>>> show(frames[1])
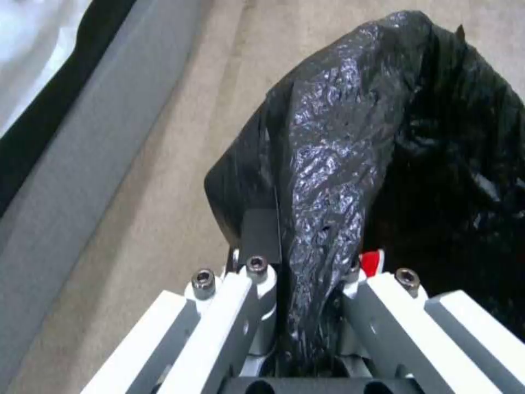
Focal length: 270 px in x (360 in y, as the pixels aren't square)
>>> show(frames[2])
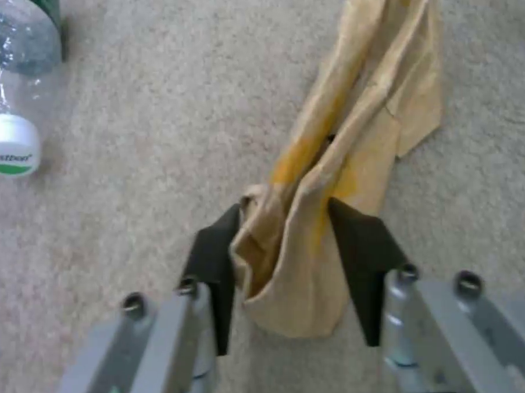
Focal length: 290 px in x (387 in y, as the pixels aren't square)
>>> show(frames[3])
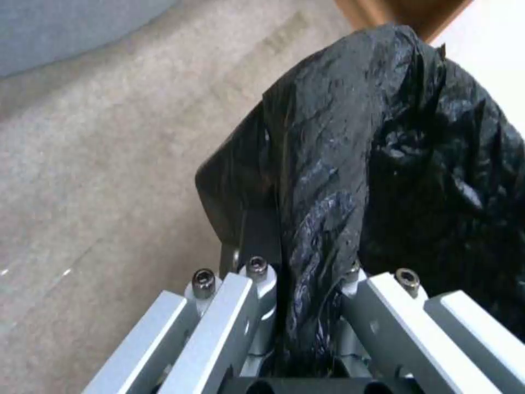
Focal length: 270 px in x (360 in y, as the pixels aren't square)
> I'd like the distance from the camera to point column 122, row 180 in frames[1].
0.60 m.
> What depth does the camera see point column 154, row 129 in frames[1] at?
0.67 m.
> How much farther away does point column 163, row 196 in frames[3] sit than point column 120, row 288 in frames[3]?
0.06 m.
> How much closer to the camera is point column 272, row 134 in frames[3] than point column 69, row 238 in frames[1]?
0.36 m.
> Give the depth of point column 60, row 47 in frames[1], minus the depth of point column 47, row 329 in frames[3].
0.07 m.
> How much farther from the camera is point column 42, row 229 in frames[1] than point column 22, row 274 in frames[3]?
0.16 m.
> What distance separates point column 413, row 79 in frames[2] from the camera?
0.14 m.
